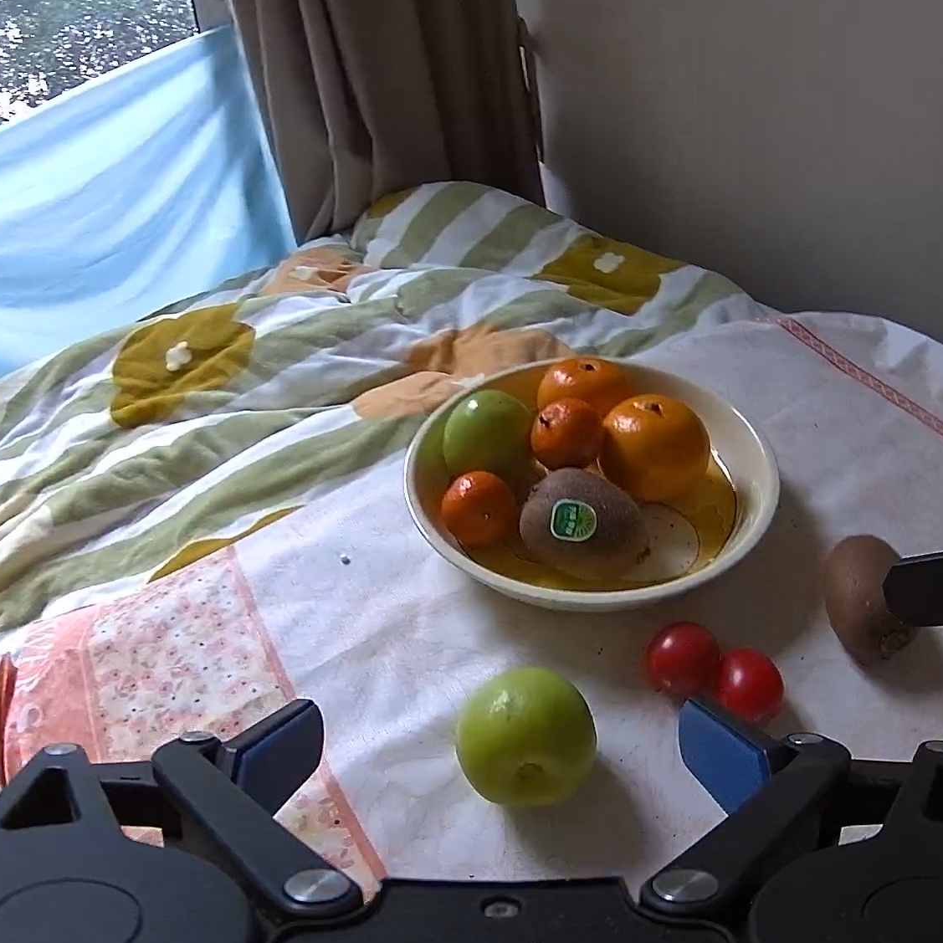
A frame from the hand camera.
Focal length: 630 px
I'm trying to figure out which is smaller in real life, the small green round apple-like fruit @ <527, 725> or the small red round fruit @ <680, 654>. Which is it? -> small red round fruit
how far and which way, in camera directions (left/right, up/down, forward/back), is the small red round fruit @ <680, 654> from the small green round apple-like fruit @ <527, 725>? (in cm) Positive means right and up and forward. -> [6.6, 1.9, 3.8]
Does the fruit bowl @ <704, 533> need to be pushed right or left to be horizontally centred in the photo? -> left
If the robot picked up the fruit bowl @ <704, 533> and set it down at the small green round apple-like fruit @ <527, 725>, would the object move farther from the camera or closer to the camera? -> closer
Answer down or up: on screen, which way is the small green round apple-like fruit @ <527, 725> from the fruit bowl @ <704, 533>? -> down
